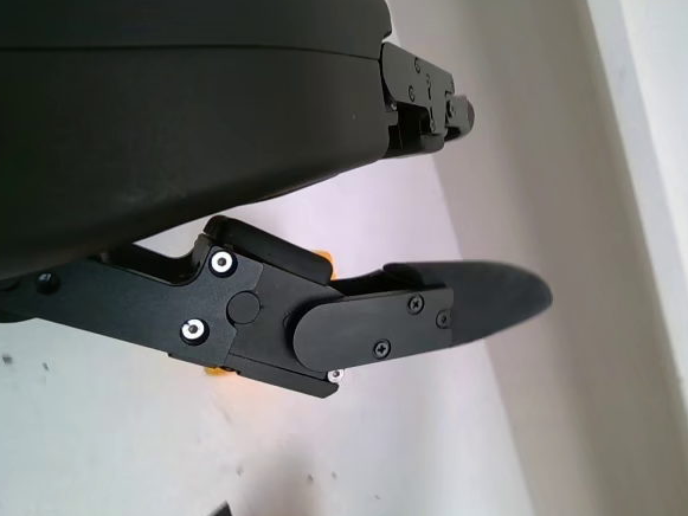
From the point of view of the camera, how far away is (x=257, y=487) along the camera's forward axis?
0.210 meters

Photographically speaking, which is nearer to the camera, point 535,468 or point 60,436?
point 60,436

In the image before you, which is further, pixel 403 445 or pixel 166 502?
pixel 403 445

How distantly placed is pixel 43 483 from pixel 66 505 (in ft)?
0.035

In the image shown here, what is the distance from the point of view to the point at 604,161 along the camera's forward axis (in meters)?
0.705

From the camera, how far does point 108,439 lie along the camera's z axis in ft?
0.505

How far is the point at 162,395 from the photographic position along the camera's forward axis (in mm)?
177

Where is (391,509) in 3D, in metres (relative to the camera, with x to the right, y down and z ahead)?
(0.032, 0.169, 0.310)

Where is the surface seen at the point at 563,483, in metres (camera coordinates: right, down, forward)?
(0.335, 0.345, 0.700)

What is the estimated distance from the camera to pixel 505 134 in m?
0.696

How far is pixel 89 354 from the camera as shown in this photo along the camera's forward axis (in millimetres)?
155

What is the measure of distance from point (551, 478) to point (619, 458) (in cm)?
16.1

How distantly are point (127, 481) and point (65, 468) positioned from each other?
0.075ft

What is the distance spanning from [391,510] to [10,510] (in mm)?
243

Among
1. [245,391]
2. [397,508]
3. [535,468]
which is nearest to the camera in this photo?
[245,391]

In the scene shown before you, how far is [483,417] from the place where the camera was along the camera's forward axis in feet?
1.763

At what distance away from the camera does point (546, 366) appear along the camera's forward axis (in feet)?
2.286

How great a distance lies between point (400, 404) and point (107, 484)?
9.70 inches

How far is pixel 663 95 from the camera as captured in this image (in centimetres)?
68.9

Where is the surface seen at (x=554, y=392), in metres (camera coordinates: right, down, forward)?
(0.320, 0.204, 0.698)

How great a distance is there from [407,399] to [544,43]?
0.575m

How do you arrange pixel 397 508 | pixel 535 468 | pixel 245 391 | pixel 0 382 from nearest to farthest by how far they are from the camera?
pixel 0 382 → pixel 245 391 → pixel 397 508 → pixel 535 468

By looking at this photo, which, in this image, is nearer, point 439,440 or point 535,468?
point 439,440
